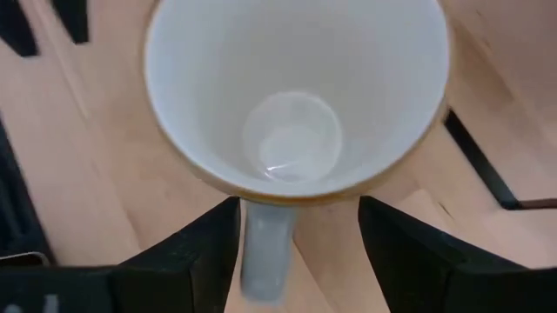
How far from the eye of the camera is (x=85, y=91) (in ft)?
0.700

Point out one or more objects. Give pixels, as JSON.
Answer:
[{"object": "white handle", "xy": [265, 248]}]

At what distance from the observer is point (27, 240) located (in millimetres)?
184

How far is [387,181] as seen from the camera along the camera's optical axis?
0.615 ft

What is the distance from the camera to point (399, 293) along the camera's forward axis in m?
0.078

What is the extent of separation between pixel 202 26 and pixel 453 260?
10.3cm

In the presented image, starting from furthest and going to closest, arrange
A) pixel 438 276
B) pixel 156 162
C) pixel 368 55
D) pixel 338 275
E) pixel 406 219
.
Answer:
pixel 156 162, pixel 338 275, pixel 368 55, pixel 406 219, pixel 438 276

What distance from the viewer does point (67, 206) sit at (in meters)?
0.194

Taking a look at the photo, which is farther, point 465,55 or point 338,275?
point 465,55

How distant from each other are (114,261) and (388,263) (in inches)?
6.99

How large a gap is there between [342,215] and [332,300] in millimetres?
53

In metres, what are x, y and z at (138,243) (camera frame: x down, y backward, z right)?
(0.058, -0.186, -0.092)

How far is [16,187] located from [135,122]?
0.094 metres

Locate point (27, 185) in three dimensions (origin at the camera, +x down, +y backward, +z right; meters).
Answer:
(0.020, -0.199, -0.178)

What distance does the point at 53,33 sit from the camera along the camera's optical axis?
0.226m

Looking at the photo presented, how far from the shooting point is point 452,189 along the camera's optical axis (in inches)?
7.26

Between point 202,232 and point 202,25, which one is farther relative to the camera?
point 202,25

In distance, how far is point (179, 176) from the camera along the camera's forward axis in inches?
7.68
